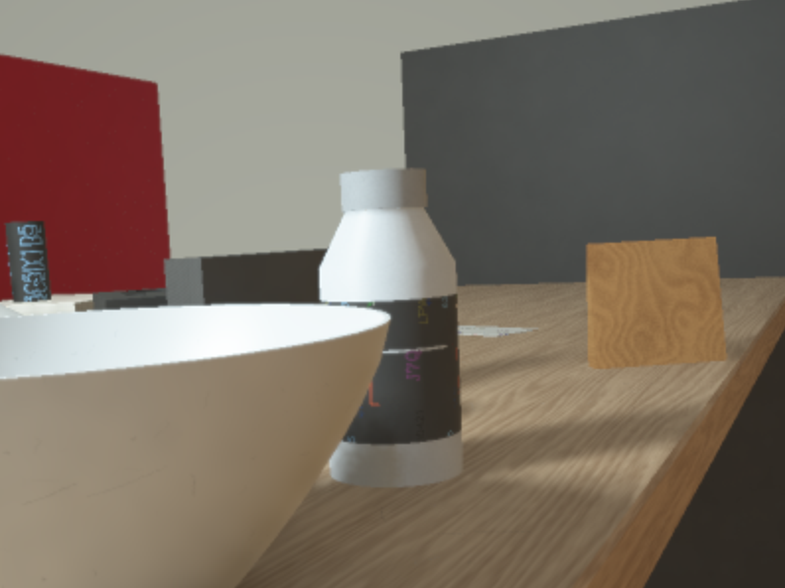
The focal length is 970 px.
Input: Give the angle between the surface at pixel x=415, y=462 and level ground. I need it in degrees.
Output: 90
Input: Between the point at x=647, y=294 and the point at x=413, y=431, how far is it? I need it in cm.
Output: 31
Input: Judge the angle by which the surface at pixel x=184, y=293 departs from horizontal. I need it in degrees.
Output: 90
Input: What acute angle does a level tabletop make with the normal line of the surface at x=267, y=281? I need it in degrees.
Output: 0
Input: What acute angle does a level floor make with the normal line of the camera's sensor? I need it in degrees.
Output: 3
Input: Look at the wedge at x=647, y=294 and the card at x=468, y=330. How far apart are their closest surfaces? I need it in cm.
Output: 19
